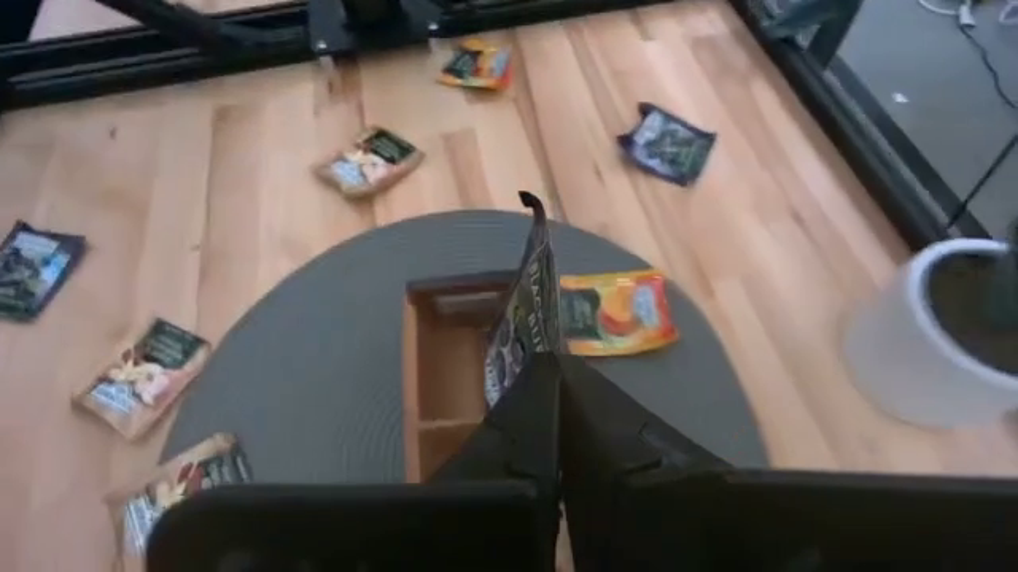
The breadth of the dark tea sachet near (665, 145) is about 65 mm.
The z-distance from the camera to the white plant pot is 287 mm.
